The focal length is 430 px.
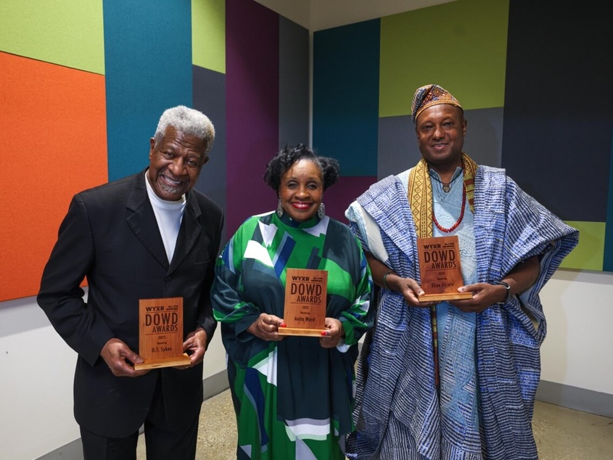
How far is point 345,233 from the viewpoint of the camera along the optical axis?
161 cm

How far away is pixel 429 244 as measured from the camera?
150 cm

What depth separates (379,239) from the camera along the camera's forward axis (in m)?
1.71

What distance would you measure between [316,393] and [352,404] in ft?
0.68

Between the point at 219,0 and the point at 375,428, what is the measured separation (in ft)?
8.98

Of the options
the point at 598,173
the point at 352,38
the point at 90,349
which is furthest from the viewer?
the point at 352,38

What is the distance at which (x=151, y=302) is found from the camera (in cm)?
123

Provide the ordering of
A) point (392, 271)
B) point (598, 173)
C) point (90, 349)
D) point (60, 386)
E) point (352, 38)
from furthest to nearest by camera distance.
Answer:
point (352, 38) > point (598, 173) > point (60, 386) > point (392, 271) > point (90, 349)

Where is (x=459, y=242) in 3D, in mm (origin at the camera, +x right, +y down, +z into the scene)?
(567, 47, 1623)

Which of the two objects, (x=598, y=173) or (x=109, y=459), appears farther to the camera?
(x=598, y=173)

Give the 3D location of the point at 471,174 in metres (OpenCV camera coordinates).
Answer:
(0.64, -0.22, 1.70)

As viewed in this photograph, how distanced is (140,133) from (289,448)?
1827mm

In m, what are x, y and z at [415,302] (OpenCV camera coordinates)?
(0.38, 0.25, 1.53)

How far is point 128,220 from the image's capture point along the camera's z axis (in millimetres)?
1309

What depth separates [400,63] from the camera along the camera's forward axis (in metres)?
3.38

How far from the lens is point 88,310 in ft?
4.32

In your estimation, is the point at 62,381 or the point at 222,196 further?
the point at 222,196

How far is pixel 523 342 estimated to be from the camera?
168 centimetres

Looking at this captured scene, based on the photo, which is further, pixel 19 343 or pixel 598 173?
pixel 598 173

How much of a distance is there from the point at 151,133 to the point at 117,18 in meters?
0.61

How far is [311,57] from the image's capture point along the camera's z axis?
385 centimetres

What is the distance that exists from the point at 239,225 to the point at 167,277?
1.88m

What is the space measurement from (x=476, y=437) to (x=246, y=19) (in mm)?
2950
